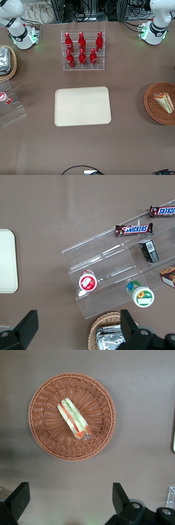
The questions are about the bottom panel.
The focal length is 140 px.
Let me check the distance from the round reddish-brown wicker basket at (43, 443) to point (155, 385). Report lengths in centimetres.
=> 43.8 centimetres.
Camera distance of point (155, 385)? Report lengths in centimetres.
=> 49.2 centimetres.
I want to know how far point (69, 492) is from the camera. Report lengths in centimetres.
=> 60.5 centimetres.
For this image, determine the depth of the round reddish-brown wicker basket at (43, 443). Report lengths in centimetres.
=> 50.4 centimetres.
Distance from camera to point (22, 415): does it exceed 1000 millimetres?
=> Nope.
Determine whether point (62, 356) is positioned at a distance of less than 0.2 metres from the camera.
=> Nope.
